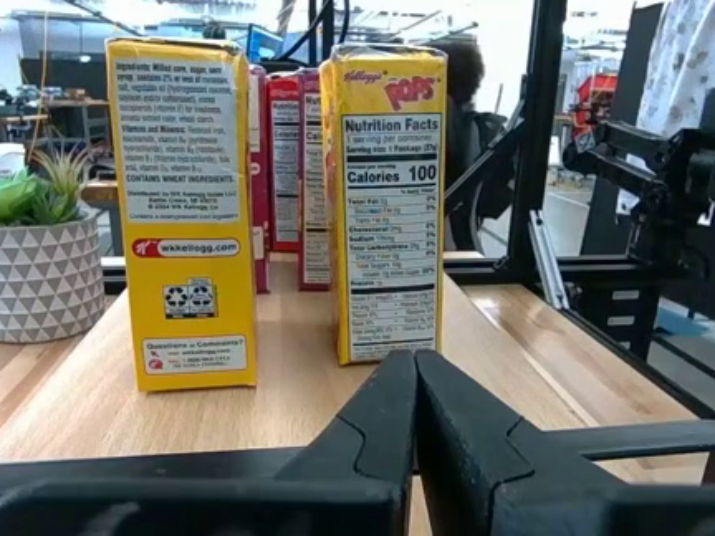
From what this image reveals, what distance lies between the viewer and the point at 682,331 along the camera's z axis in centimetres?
305.4

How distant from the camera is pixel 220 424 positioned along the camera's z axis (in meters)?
0.184

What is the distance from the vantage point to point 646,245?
33.93 inches

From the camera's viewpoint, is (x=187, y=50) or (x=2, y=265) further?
(x=2, y=265)

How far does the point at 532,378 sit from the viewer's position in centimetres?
21.8

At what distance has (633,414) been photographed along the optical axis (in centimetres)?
46.7

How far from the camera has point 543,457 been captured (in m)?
0.063

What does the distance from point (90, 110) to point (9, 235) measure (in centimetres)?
560.2

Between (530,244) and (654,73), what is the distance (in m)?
3.209

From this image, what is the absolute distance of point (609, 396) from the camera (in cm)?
49.5

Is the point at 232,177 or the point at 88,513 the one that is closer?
the point at 88,513

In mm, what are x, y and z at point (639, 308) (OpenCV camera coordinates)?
(453, 65, 846)

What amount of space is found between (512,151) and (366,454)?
0.750 m

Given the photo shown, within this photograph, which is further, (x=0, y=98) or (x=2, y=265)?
(x=0, y=98)

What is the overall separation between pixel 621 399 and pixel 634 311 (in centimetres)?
41.2

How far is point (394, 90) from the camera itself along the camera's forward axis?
191 mm

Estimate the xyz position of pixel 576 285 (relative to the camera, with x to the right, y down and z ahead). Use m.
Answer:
(0.344, 0.027, 0.830)

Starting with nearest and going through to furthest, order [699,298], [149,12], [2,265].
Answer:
1. [2,265]
2. [699,298]
3. [149,12]

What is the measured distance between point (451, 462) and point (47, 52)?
5960mm

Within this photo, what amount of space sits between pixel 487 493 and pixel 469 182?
0.724 meters

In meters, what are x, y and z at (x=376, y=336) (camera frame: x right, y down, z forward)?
(0.008, 0.028, 0.220)

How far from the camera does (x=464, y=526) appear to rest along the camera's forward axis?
0.229ft

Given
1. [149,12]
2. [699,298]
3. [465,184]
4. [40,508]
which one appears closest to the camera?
[40,508]
